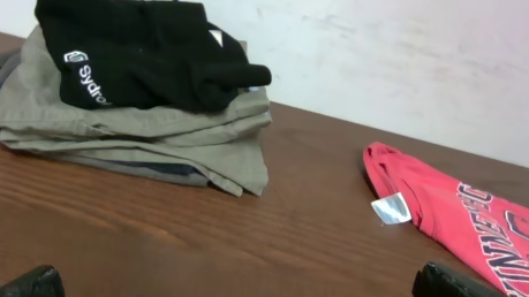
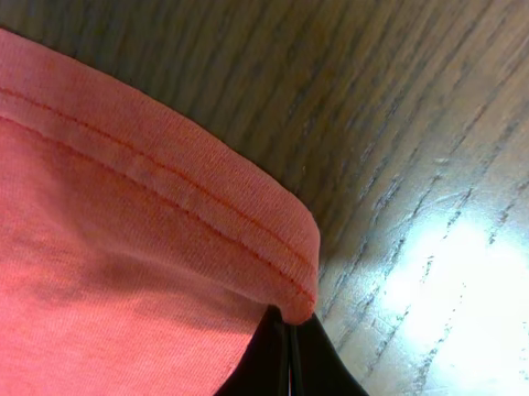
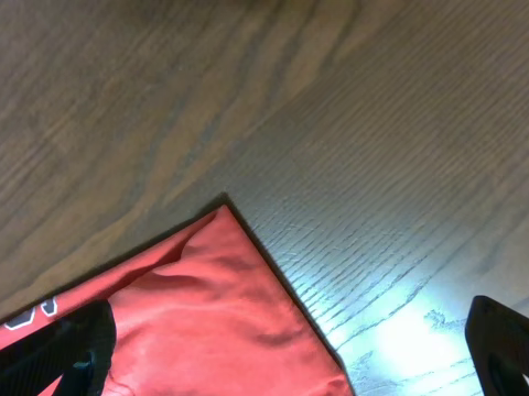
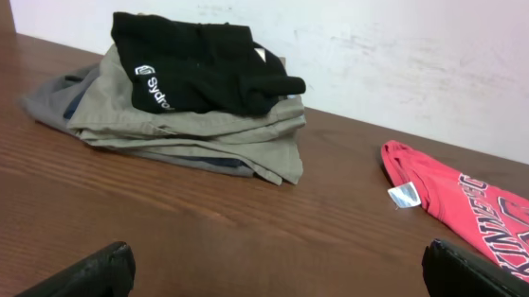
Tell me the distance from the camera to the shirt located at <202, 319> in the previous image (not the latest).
26.4 centimetres
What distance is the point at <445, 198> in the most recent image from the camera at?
41.4 centimetres
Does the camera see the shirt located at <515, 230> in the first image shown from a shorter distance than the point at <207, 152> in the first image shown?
no
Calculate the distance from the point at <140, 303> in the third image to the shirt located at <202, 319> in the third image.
4.7 centimetres
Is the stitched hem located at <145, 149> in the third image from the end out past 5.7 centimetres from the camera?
yes
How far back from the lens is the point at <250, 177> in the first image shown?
39.5 centimetres
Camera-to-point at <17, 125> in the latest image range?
39.2 centimetres
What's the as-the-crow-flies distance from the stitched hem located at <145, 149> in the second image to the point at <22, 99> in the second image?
3.1 centimetres
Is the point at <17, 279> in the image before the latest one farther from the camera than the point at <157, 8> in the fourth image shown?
no
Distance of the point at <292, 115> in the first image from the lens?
60.3 centimetres
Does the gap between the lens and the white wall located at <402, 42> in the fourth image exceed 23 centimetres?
yes
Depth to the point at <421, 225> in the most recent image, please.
38.5 centimetres
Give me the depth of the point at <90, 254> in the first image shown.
28.5 centimetres
